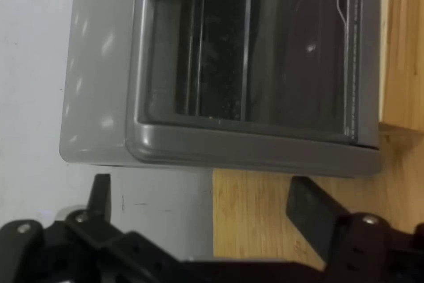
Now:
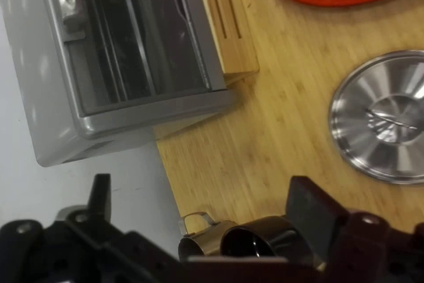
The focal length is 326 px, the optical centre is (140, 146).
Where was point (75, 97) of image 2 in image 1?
[140, 86]
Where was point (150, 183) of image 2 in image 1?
[181, 210]
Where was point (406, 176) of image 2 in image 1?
out of view
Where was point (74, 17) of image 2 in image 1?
out of view
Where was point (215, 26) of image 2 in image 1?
[388, 45]
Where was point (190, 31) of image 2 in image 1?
[345, 40]
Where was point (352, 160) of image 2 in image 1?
out of view
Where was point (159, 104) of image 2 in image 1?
[270, 140]
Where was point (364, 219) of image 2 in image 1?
on the gripper
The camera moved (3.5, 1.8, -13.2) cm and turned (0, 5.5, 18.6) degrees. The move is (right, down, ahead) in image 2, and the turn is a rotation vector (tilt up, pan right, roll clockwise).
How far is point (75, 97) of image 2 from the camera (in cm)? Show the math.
Match in image 1: (140, 86)
Lens distortion: small
With the camera's turn undone = (140, 86) rotated by (0, -5.5, -18.6) degrees = (90, 94)
Disparity in x = 90 - 75 = 15 px
Pixels from centre = 90 - 140 = -50 px
Depth = (focal length × move right - pixels from centre × move ahead) / disparity = (326 × 3.5 - (-50) × (-13.2)) / 15 = (1141 - 660) / 15 = 481 / 15 = 32.1 cm
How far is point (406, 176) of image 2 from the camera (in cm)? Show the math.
Match in image 1: out of view, so can't triangulate
Depth by eye ≈ 29.7 cm
